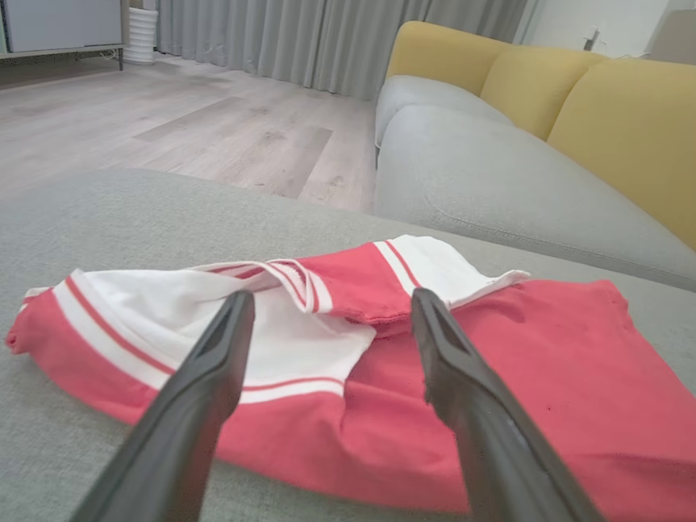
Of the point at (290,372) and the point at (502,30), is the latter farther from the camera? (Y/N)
Y
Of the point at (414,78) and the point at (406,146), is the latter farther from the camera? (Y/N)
N
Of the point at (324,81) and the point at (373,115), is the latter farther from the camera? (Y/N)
N
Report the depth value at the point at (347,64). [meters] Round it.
3.4 metres
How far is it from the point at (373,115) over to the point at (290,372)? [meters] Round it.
3.1 metres
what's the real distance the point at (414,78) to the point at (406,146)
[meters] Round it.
1.5 metres
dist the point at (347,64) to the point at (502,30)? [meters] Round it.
1.3 metres
